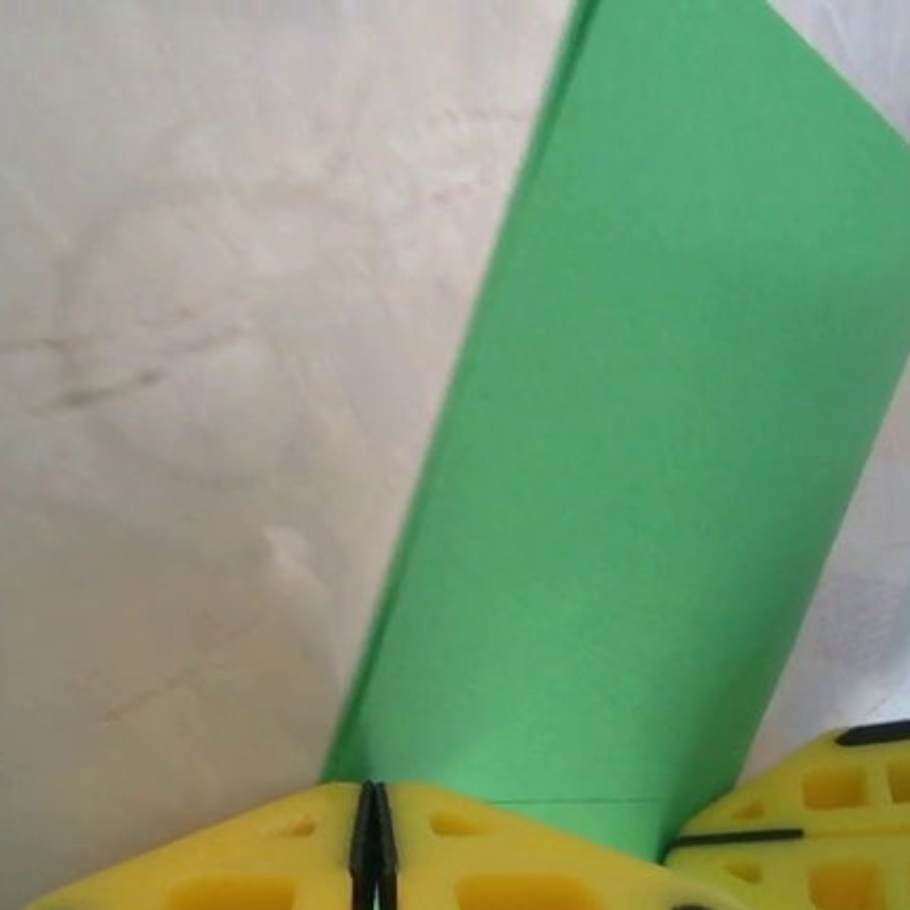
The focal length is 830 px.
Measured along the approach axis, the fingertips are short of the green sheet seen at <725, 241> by 4 centimetres.
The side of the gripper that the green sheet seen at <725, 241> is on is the right.
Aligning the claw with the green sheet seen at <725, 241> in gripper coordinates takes 5 centimetres right and 6 centimetres up.
